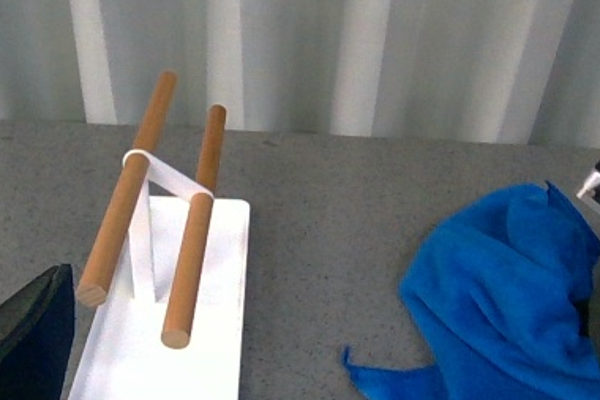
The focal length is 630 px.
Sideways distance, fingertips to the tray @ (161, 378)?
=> 0.081 m left
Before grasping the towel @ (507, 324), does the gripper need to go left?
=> nope
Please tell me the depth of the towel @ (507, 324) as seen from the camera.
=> 0.431 m
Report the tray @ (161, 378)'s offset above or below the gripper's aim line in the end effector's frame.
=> 0.271 m down
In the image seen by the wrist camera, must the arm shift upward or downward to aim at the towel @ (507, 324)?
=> down
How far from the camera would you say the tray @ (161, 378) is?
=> 0.424 m
